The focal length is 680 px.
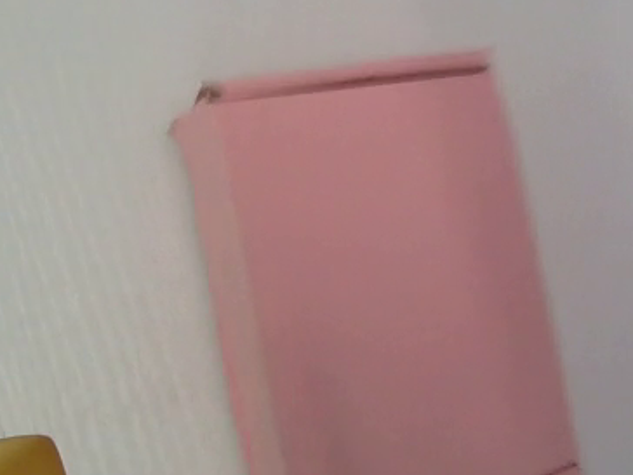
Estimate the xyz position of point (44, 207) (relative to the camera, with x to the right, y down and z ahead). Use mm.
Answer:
(-85, -10, 224)

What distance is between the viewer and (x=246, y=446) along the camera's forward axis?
232 mm

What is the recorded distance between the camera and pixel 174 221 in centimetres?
23.5

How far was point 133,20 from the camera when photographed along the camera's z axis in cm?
23.8

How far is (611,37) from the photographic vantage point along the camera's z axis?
301mm

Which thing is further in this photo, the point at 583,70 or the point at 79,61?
the point at 583,70

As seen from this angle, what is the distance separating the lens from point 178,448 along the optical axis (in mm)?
229

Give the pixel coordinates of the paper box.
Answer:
(381,314)

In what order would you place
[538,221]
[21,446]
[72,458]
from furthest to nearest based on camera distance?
[538,221] > [72,458] > [21,446]

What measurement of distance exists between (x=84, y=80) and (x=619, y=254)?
0.747 feet

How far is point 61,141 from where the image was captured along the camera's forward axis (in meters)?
0.227

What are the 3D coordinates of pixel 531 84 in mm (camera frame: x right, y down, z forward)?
(94, -67, 285)

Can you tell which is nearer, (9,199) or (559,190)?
(9,199)

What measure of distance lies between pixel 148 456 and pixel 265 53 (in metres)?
0.144

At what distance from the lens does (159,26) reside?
0.240 meters

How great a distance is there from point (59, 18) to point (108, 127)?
3.9 centimetres

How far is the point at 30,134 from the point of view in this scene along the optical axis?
0.737ft
